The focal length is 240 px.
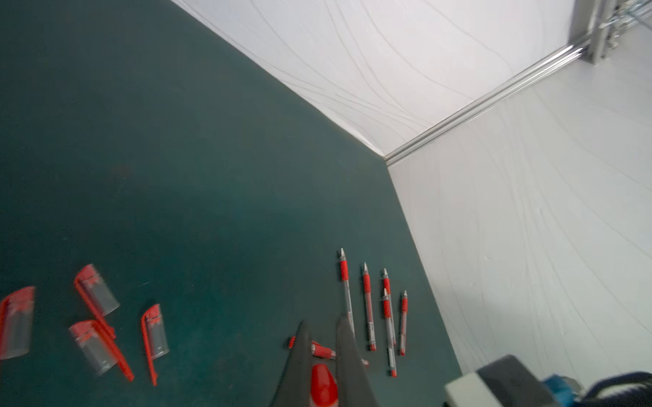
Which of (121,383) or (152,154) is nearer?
(121,383)

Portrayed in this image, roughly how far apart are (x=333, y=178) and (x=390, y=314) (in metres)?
0.269

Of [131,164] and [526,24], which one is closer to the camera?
[131,164]

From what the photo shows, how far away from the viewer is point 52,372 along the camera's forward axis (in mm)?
144

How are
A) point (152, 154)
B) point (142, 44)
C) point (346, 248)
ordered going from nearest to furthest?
point (152, 154) → point (142, 44) → point (346, 248)

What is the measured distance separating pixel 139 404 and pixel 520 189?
2.690 feet

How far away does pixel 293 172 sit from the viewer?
0.416 metres

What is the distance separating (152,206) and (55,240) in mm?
67

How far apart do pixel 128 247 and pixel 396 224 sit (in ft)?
1.982

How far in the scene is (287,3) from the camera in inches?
15.18

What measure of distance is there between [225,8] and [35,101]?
0.935 feet

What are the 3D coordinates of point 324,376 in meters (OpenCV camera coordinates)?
(-0.001, 0.051, 0.078)

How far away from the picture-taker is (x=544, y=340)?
0.573 metres

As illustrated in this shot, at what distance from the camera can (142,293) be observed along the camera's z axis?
19.3 cm

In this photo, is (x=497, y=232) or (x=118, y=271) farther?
(x=497, y=232)

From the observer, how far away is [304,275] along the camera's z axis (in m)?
0.340

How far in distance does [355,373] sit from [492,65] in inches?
31.71

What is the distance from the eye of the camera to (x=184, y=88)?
12.03 inches

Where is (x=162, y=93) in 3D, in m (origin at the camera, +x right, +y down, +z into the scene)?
(-0.191, -0.121, 0.279)

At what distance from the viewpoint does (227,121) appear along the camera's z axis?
34.1 cm

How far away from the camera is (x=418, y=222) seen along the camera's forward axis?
81.2cm

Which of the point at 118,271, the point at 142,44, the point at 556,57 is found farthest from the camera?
the point at 556,57

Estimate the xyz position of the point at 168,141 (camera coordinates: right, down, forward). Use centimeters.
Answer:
(-17.1, -6.3, 26.0)
